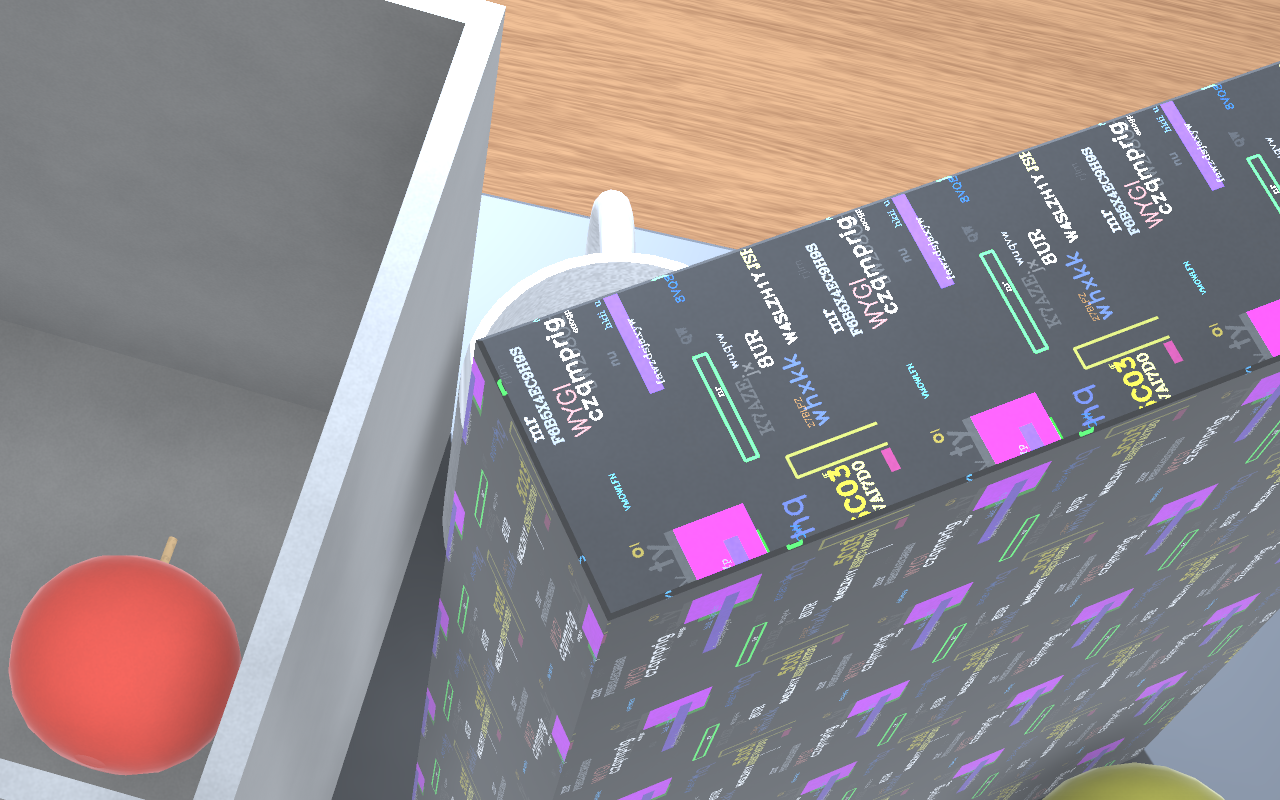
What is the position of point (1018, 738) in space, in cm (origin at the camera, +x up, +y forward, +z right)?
(-8.4, 62.6, 9.4)

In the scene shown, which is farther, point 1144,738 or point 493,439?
point 1144,738

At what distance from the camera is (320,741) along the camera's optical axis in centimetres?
61.3

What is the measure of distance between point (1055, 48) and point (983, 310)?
1.369m

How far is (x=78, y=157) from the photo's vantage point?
64.7 centimetres

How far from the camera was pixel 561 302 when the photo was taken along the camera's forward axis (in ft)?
2.300

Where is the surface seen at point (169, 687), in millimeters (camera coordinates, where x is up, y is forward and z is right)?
(-74, 647, -121)

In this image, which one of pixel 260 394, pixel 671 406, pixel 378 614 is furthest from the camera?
pixel 260 394

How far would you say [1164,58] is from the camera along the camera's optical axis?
176.0 centimetres

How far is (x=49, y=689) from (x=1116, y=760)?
29.9 centimetres

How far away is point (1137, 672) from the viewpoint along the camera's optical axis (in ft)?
2.024

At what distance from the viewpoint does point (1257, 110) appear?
447 mm

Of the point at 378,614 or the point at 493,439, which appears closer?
the point at 493,439

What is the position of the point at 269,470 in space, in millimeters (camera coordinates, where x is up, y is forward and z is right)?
(-21, 734, -108)

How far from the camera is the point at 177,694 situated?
2.127ft

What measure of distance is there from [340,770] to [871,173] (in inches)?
41.30

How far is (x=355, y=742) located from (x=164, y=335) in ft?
0.427

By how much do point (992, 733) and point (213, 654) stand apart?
20.3 cm

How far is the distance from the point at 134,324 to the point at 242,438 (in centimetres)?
4.6

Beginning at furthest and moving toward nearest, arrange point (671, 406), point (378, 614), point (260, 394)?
1. point (260, 394)
2. point (378, 614)
3. point (671, 406)

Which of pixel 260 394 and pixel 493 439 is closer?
pixel 493 439

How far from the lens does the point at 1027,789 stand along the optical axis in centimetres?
69.8

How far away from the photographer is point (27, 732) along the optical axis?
2.269ft
